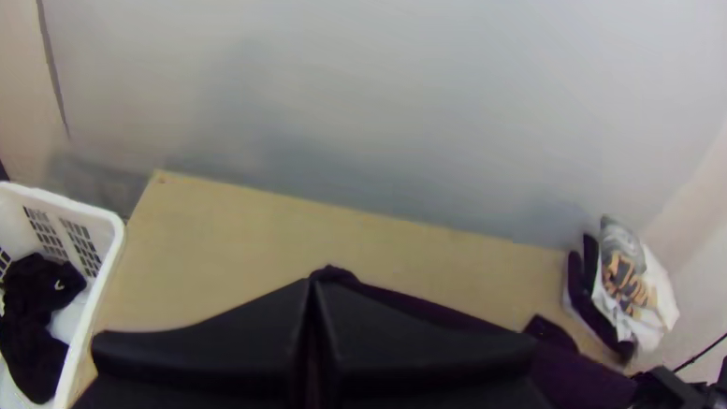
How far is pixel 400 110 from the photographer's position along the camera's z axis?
1.895ft

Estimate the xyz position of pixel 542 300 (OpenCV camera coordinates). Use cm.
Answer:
(38.8, 20.0, 59.2)

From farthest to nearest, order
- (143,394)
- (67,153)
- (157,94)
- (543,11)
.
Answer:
(67,153) → (157,94) → (543,11) → (143,394)

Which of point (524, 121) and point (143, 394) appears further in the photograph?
point (524, 121)

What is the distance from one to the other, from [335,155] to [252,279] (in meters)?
0.313

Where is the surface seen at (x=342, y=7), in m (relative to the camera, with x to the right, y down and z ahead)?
(-0.021, -0.307, 0.436)

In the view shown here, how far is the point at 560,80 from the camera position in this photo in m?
0.506

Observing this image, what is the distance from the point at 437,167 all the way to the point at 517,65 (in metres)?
0.274

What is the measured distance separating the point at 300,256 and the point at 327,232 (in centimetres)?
7.0

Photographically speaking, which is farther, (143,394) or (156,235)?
(156,235)

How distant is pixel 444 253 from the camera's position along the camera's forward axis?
23.38 inches

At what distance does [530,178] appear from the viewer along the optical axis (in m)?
0.688

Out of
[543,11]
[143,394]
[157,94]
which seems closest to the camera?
[143,394]

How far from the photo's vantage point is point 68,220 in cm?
39.7

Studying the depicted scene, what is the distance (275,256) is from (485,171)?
0.475 meters

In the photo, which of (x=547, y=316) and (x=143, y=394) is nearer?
(x=143, y=394)

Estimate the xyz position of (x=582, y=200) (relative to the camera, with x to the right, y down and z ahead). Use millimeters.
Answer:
(607, -9, 739)

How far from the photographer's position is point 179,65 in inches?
19.30

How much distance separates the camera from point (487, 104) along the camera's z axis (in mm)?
561

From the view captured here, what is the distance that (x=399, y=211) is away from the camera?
765 mm

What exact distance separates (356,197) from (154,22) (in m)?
0.561

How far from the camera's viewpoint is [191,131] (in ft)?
1.962

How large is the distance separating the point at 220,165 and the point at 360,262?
388 millimetres
